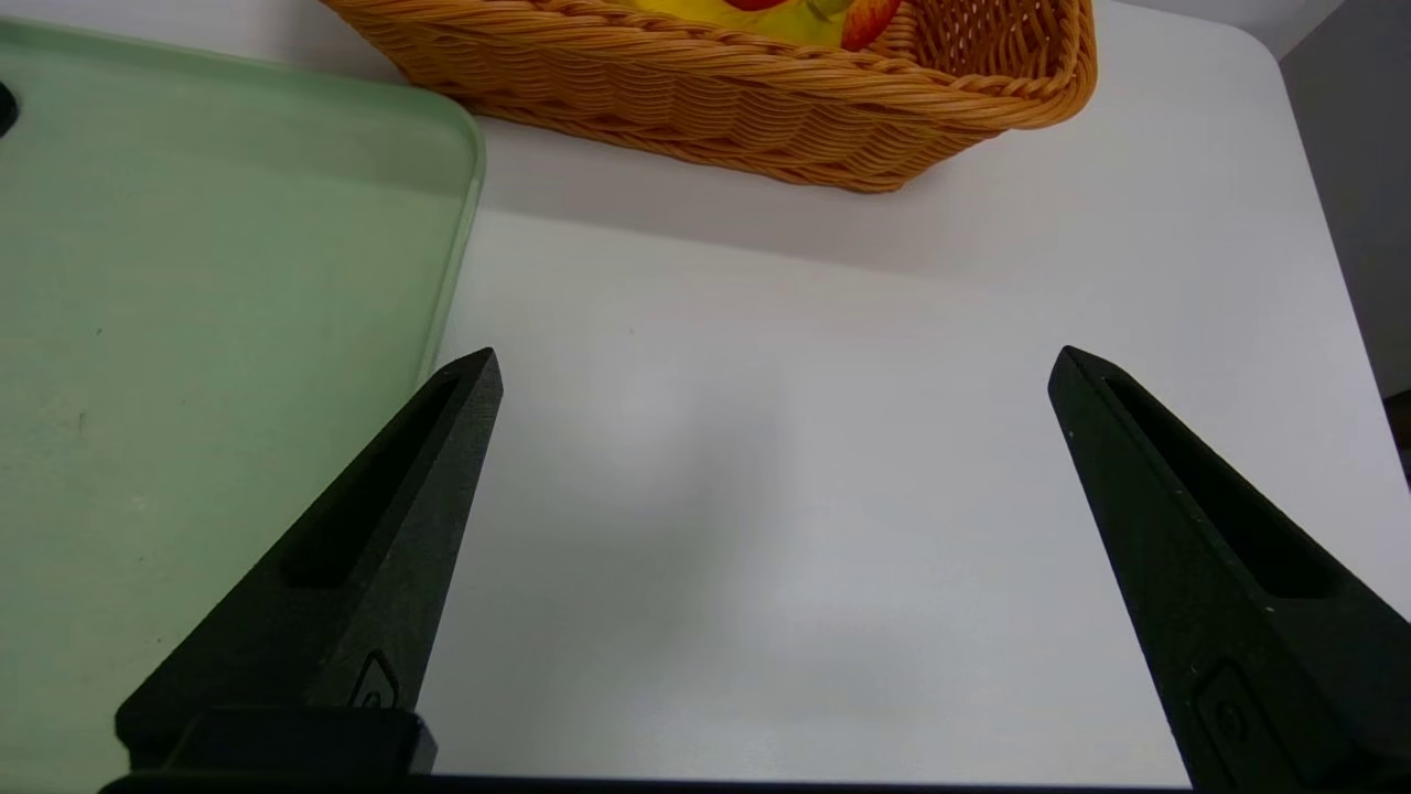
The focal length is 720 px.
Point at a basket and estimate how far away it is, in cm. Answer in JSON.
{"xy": [698, 92], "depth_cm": 25.8}
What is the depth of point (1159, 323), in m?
0.319
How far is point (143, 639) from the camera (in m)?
0.214
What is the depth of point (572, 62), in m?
0.251
